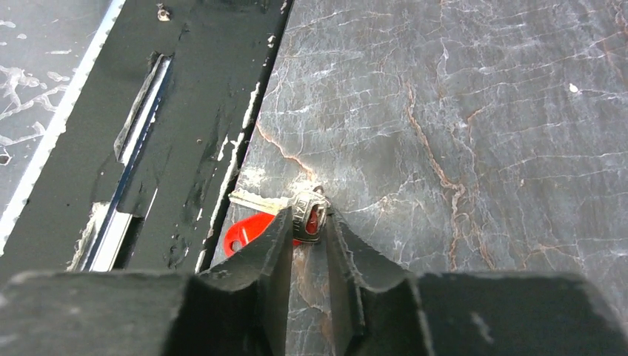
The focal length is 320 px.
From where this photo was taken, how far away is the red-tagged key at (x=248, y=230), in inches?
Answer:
6.1 inches
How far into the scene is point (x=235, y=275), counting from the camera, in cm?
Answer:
7.5 centimetres
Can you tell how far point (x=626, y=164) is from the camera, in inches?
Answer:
5.8 inches
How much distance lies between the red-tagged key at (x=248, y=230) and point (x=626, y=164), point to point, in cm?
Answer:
17.9 centimetres
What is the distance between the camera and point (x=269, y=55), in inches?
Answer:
7.6 inches
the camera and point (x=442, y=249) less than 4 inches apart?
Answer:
no
